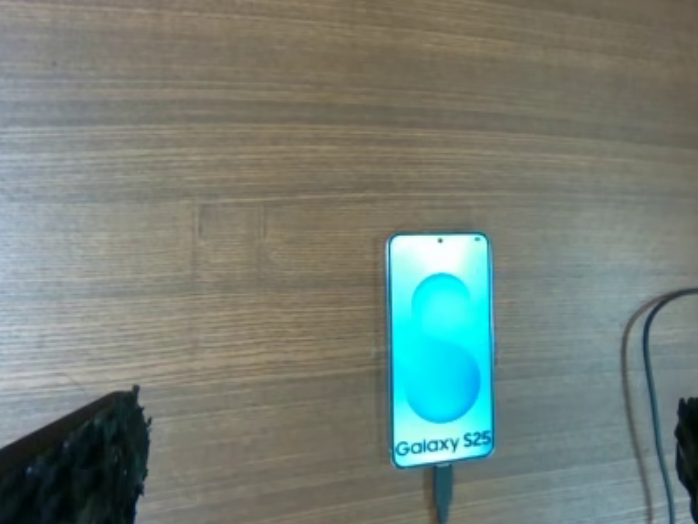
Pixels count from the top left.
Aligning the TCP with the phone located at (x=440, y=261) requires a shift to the right.
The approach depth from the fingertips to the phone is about 0.25 m.
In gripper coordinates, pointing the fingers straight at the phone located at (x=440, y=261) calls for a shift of 0.01 m right and 0.11 m down.
